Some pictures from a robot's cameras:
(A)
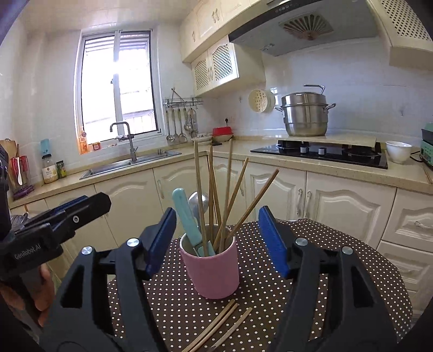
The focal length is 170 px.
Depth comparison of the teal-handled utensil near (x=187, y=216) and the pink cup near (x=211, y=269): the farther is the teal-handled utensil.
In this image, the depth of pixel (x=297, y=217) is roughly 0.701 m.
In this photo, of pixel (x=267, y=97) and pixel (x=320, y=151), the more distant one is pixel (x=267, y=97).
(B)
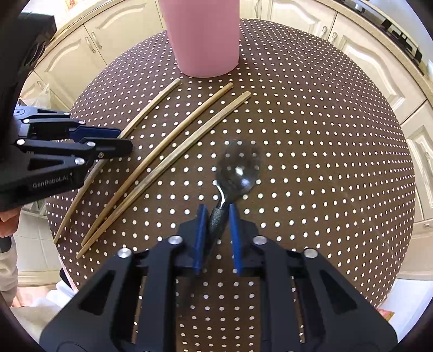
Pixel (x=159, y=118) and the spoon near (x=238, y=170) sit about 0.093 m from each other.
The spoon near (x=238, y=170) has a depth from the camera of 0.133 m.
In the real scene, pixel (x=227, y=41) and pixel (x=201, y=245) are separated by 0.175 m, point to point.
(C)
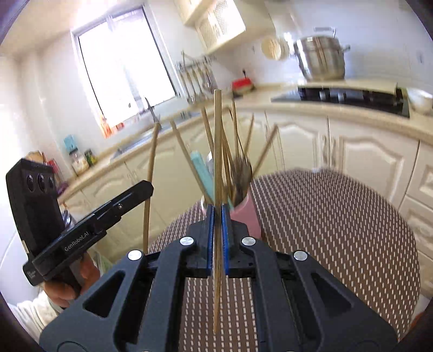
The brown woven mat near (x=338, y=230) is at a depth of 0.228 m.
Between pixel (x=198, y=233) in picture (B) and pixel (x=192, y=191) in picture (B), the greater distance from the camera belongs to pixel (x=192, y=191) in picture (B).
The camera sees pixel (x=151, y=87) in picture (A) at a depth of 1.553 m.
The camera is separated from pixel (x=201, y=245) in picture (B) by 0.076 m.
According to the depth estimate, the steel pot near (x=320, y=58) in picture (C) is 0.552 m from the camera.
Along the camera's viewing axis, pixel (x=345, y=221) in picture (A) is 0.494 m out.
